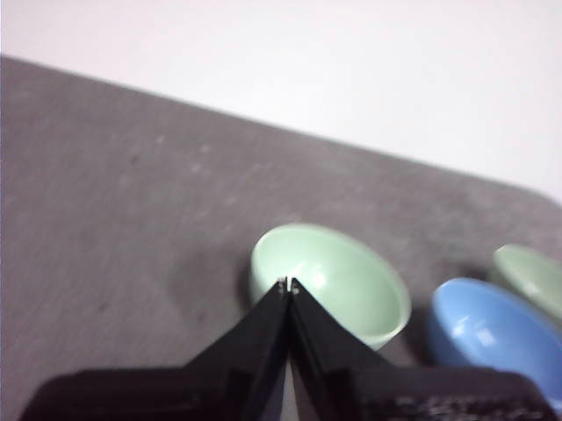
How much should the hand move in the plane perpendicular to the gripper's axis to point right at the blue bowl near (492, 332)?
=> right 216 mm, down 197 mm
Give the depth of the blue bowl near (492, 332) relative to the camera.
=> 423 mm
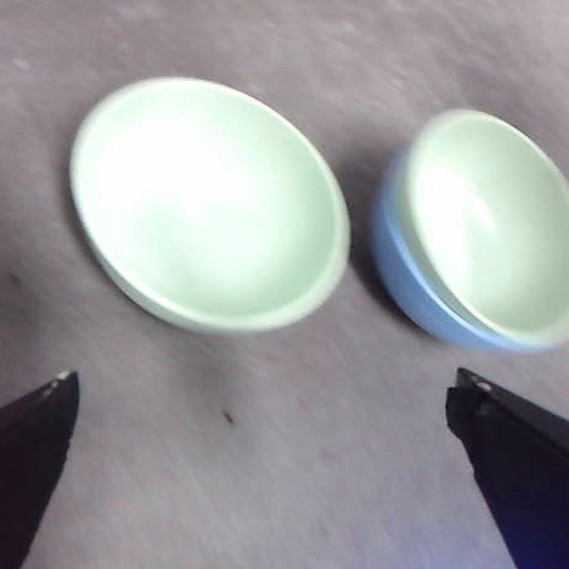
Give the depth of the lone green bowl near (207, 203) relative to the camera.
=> 331 mm
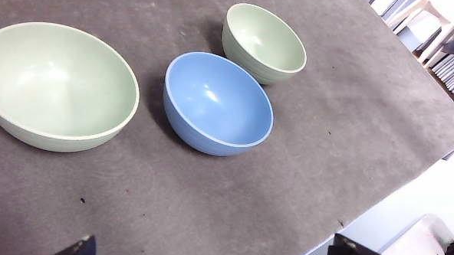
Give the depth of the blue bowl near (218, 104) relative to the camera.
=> 465 mm
